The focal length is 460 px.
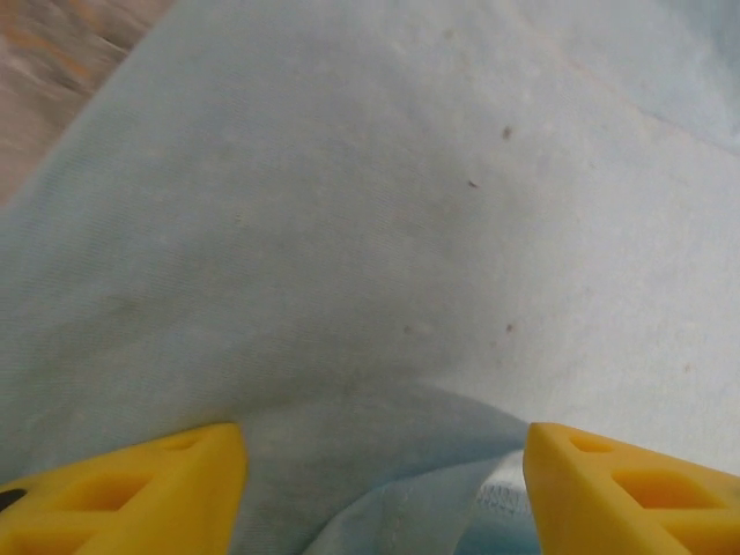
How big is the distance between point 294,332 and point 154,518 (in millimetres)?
44

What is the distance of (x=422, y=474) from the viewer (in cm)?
10.8

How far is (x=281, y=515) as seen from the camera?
0.318 feet

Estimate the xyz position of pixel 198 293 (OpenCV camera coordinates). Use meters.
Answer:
(-0.035, 0.003, 0.090)

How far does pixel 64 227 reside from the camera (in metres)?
0.081

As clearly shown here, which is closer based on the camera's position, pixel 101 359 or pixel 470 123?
pixel 101 359

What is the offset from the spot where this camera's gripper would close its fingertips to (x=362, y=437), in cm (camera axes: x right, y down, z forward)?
(-0.4, 0.1, 0.9)

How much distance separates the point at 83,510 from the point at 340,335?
0.054 m

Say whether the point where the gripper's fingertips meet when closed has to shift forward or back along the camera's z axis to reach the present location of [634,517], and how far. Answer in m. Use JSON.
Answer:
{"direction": "back", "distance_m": 0.035}

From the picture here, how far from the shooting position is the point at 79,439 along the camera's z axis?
84 millimetres

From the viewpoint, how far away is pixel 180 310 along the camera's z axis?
0.089 m

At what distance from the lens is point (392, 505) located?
0.340 feet

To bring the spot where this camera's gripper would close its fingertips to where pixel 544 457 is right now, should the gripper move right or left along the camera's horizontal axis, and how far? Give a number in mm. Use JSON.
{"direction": "right", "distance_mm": 30}

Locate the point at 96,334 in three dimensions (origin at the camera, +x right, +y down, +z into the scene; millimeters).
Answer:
(-52, 11, 84)

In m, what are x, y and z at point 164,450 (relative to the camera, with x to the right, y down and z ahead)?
(-0.036, 0.030, 0.077)

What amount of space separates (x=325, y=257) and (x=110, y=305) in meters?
0.042

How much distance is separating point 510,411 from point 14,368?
108mm

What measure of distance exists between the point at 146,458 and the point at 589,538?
0.070m

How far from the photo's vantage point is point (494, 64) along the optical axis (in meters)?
0.110

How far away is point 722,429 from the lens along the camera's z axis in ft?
0.486

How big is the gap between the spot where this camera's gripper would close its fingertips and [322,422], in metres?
0.015

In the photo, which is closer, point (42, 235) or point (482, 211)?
point (42, 235)

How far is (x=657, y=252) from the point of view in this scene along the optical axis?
5.23 inches

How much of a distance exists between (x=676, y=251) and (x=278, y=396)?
0.403ft

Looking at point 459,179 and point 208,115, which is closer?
point 208,115
